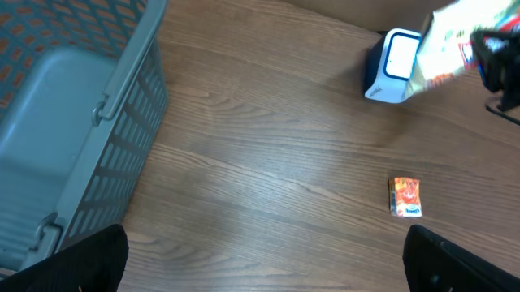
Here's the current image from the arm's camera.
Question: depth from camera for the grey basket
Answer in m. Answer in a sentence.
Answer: It's about 0.473 m away.

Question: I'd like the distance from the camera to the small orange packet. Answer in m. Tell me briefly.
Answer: 0.511 m, roughly.

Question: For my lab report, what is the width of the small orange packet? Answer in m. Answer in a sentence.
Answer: It's about 0.054 m across.

